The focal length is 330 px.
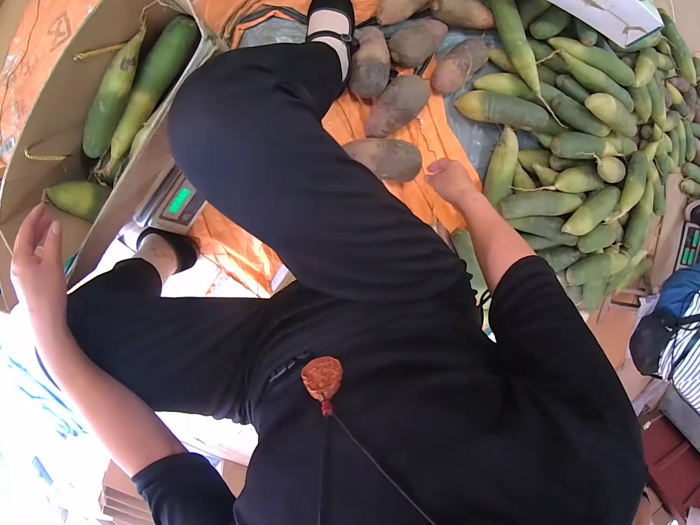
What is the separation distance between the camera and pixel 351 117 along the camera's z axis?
608 mm

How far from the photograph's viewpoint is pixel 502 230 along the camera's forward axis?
1.310 feet

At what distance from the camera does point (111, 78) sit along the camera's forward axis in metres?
0.294

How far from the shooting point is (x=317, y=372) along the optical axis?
0.889 feet

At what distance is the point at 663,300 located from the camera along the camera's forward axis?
2.167ft

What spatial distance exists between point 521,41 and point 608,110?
0.227 m

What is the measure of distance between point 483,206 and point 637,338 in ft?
2.592

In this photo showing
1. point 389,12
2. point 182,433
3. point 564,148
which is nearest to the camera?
point 389,12

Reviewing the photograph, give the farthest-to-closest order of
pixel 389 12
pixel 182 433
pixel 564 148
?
pixel 182 433 → pixel 564 148 → pixel 389 12

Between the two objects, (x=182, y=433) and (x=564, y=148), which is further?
(x=182, y=433)

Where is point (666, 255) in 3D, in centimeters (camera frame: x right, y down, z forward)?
(135.2, -0.8, 94.0)

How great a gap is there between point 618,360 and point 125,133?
6.028 feet

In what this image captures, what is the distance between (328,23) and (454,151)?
366 millimetres

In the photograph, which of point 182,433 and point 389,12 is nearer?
point 389,12

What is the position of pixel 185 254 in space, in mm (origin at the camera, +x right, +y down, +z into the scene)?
(-339, -14, 629)

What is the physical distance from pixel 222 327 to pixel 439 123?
22.06 inches

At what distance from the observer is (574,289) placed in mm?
766

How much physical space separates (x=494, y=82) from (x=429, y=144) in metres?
0.201

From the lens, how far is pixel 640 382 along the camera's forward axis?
133.9 centimetres

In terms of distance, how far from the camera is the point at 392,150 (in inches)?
22.52

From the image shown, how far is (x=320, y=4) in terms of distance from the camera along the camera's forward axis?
1.576ft

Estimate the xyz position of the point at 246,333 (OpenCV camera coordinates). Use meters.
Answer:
(-0.130, 0.089, 0.398)
